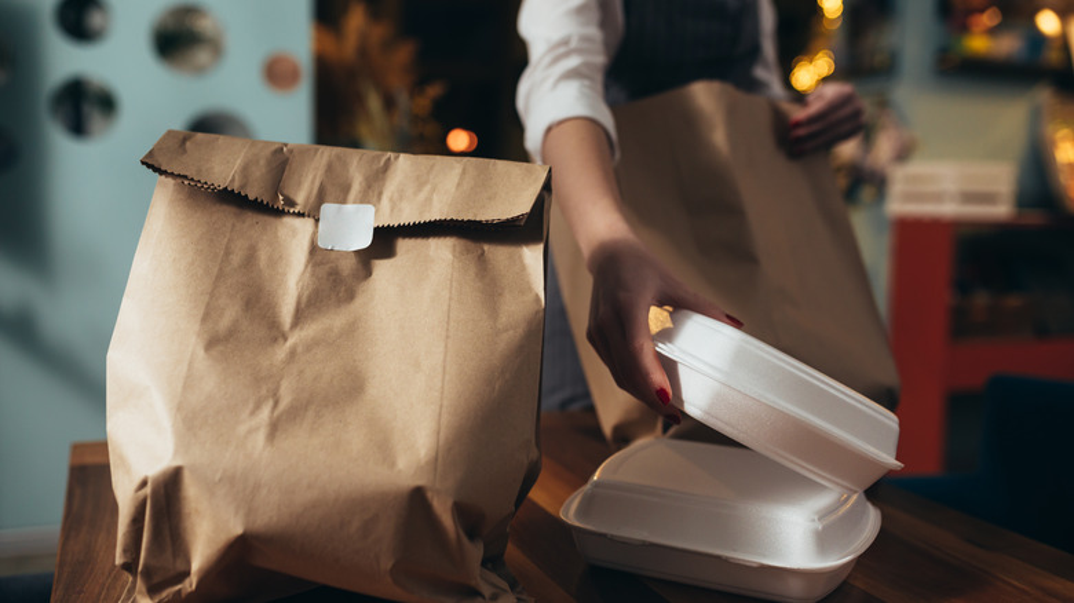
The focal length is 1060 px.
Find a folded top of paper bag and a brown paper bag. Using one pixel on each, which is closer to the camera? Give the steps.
Folded top of paper bag: at (340, 183), depth ≈ 70.5 cm
Brown paper bag: at (737, 241), depth ≈ 93.9 cm
Compare the depths: 70.5 < 93.9
Answer: folded top of paper bag
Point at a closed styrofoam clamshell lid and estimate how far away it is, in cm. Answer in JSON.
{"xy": [723, 508], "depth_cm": 70.5}
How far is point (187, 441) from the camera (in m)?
0.63
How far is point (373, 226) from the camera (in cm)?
68.9
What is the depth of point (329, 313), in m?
0.68
